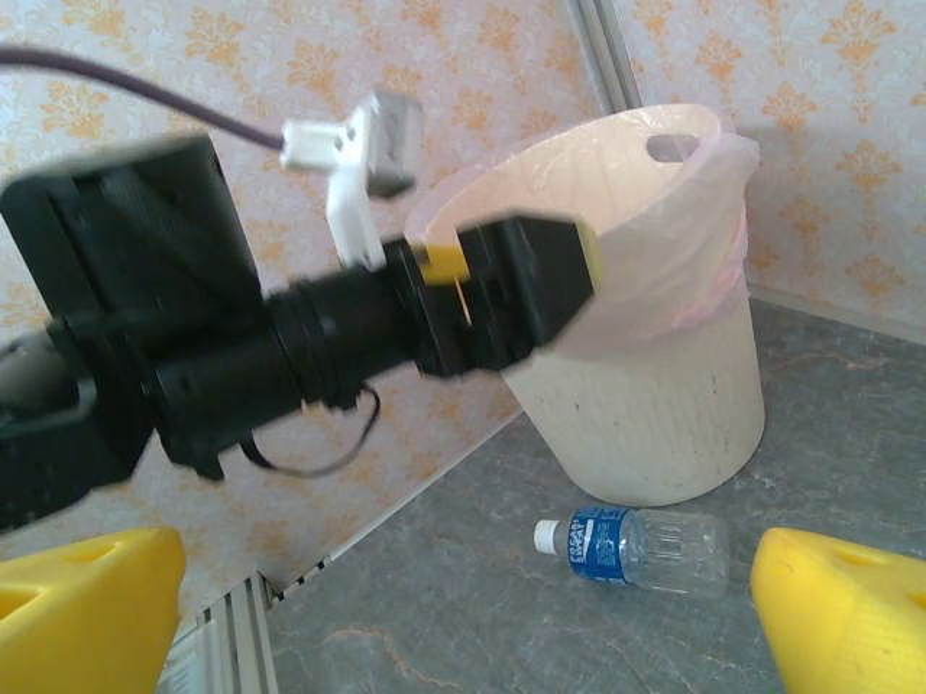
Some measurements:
The forward offset of the lined cream bin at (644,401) from the gripper's fingertips along the gripper's axis is 31.5 cm.
To line the gripper up with the lined cream bin, it needs to move 13.9 cm right.
